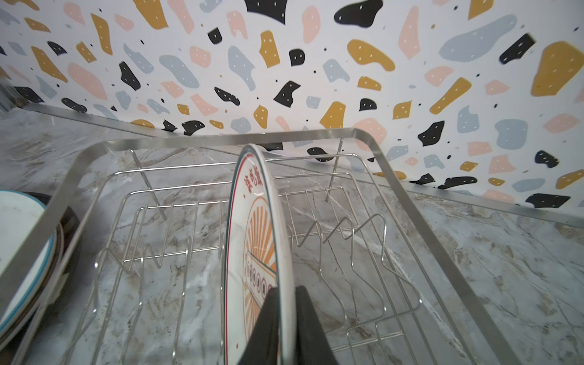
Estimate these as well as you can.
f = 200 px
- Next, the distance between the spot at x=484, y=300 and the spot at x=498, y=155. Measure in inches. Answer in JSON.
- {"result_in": 8.1}
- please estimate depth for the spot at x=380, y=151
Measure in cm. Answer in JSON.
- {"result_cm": 22.4}
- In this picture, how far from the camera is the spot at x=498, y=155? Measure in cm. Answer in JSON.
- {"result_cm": 31.9}
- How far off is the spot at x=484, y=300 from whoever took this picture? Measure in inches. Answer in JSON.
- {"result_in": 9.9}
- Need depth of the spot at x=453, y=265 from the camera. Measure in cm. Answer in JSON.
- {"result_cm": 15.7}
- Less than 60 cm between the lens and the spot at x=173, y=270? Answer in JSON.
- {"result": true}
